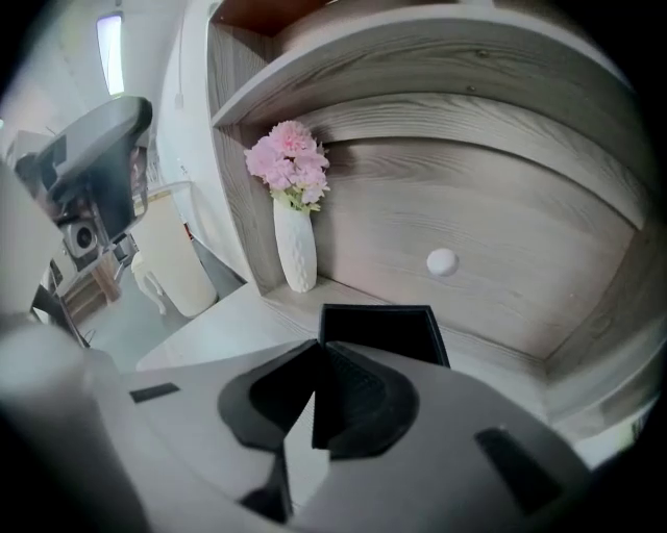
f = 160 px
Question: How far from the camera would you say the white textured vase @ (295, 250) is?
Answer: The depth is 28.6 cm.

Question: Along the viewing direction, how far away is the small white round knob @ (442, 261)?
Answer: That's 21.2 cm.

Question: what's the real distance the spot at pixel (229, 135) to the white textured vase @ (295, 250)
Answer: 22.5 cm or so.

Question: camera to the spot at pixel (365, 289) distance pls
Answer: It's about 33.3 cm away.

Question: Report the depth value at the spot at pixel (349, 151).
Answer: I'd say 20.6 cm.

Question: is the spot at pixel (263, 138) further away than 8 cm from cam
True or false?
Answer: True.

